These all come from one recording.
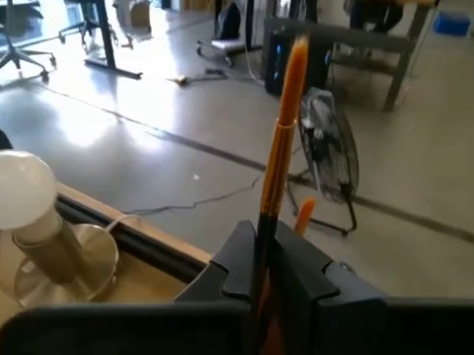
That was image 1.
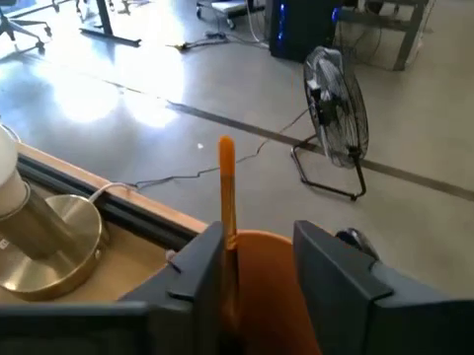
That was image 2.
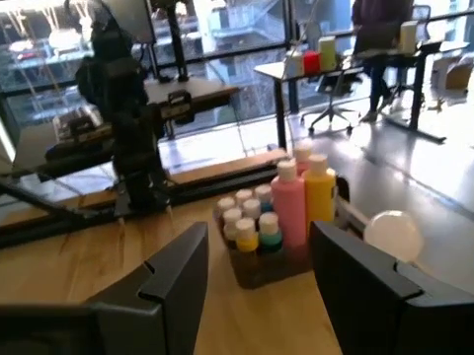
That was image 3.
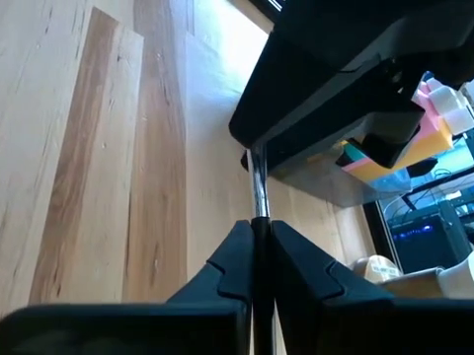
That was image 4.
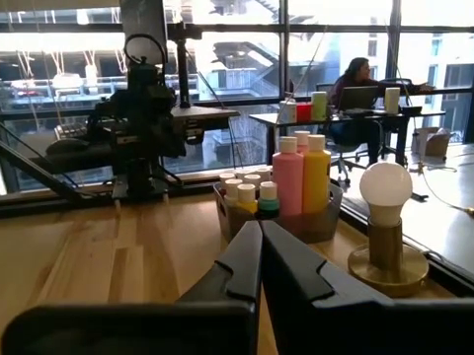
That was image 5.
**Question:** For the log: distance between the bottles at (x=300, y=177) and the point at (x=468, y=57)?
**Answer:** 16.1 ft.

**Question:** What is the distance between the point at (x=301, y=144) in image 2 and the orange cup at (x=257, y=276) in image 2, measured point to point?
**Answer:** 5.4 ft.

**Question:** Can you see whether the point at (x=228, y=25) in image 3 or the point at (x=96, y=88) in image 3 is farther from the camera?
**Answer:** The point at (x=228, y=25) in image 3.

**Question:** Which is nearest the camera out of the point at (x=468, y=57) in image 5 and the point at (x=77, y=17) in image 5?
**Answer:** The point at (x=77, y=17) in image 5.

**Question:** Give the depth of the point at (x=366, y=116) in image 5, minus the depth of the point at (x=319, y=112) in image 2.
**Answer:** 3.9 ft.

